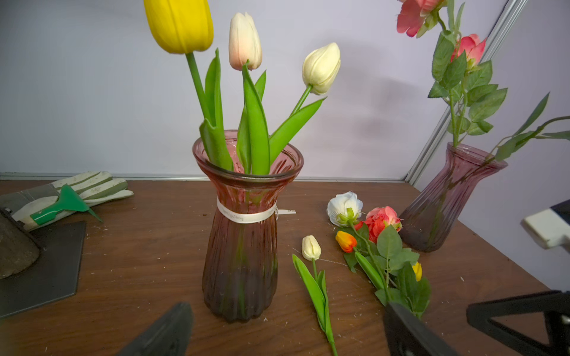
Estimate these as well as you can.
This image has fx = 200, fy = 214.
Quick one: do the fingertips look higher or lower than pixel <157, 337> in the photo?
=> Higher
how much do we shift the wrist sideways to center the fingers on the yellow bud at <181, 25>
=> Left: 5 cm
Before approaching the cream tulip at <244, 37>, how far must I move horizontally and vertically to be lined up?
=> Left: 4 cm / up: 12 cm
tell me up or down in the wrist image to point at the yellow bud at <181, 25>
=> Up
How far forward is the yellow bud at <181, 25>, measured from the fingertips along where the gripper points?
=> 7 cm
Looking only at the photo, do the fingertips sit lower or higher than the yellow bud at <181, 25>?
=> Lower
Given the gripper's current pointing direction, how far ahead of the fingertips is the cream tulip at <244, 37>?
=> 17 cm
